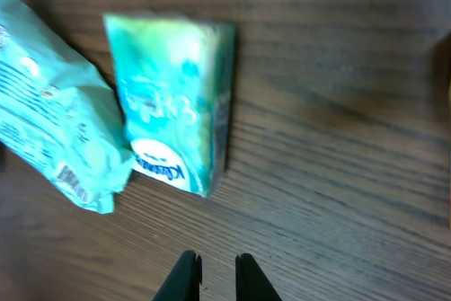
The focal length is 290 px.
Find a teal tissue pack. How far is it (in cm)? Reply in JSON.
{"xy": [172, 52], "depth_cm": 10.7}
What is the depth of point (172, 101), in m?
0.115
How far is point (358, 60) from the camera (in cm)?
11.0
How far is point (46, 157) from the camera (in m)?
0.171
